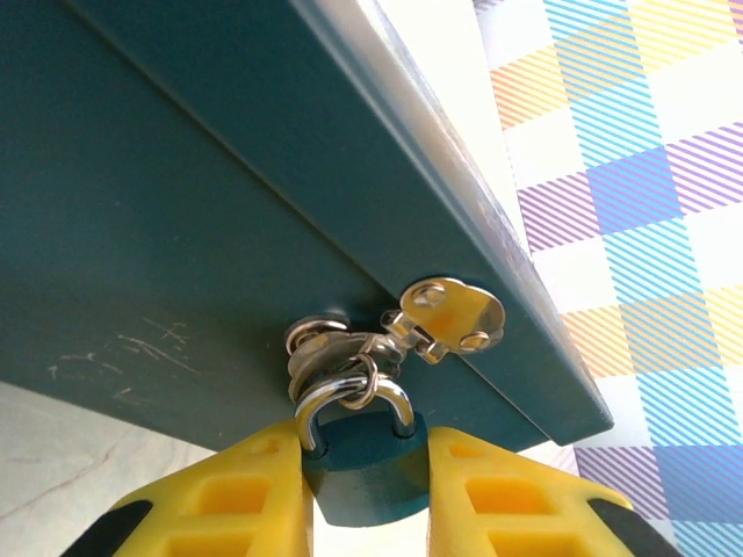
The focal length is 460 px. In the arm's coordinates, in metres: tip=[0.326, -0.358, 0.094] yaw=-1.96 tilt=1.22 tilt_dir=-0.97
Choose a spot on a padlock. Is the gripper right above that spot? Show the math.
Padlock: at (366, 478)
Spot straight below the gripper: (156, 466)
Offset right in the picture ≈ -0.012 m, after correcting for the viewing angle (in raw pixels, the point is right of the landing spot)
Offset up in the picture ≈ -0.005 m
Picture right, in the arm's axes = (cos(yaw), sin(yaw)) = (cos(-1.96), sin(-1.96)) = (-0.379, -0.925)
Picture up, in the arm's axes = (-sin(yaw), cos(yaw)) = (0.925, -0.379)
Move = offset right × picture right + offset up × picture up = -0.012 × (-0.379, -0.925) + (-0.005) × (0.925, -0.379) = (0.000, 0.013) m
Target = tip + move = (0.326, -0.358) + (0.000, 0.013) = (0.326, -0.345) m
Length of the move = √(0.000² + 0.013²) = 0.013 m
Lined up (within 0.02 m)? 0.013 < 0.02, so yes
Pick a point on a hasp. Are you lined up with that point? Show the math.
Hasp: at (447, 315)
Spot straight below the gripper: (156, 466)
Offset right in the picture ≈ -0.020 m, after correcting for the viewing angle (in raw pixels, the point is right of the landing spot)
Offset up in the picture ≈ 0.018 m
Picture right, in the arm's axes = (cos(yaw), sin(yaw)) = (cos(-1.96), sin(-1.96)) = (-0.379, -0.925)
Picture up, in the arm's axes = (-sin(yaw), cos(yaw)) = (0.925, -0.379)
Move = offset right × picture right + offset up × picture up = -0.020 × (-0.379, -0.925) + 0.018 × (0.925, -0.379) = (0.024, 0.012) m
Target = tip + move = (0.326, -0.358) + (0.024, 0.012) = (0.350, -0.346) m
Length of the move = √(0.024² + 0.012²) = 0.027 m
Lined up (within 0.02 m)? 0.027 ≥ 0.02, so no
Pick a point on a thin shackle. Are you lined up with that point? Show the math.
Thin shackle: at (353, 397)
Spot straight below the gripper: (156, 466)
Offset right in the picture ≈ -0.018 m, after correcting for the viewing angle (in raw pixels, the point is right of the landing spot)
Offset up in the picture ≈ 0.008 m
Picture right, in the arm's axes = (cos(yaw), sin(yaw)) = (cos(-1.96), sin(-1.96)) = (-0.379, -0.925)
Picture up, in the arm's axes = (-sin(yaw), cos(yaw)) = (0.925, -0.379)
Move = offset right × picture right + offset up × picture up = -0.018 × (-0.379, -0.925) + 0.008 × (0.925, -0.379) = (0.014, 0.014) m
Target = tip + move = (0.326, -0.358) + (0.014, 0.014) = (0.340, -0.344) m
Length of the move = √(0.014² + 0.014²) = 0.01980 m
Lined up (within 0.02 m)? 0.01980 < 0.02, so yes
